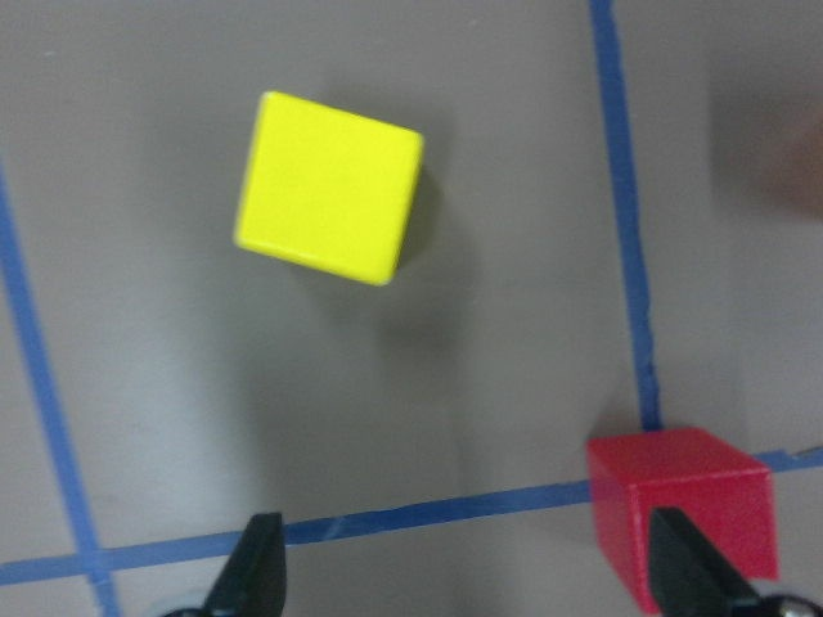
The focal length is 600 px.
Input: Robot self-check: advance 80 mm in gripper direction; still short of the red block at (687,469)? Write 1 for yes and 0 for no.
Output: 0
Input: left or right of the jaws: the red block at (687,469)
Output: right
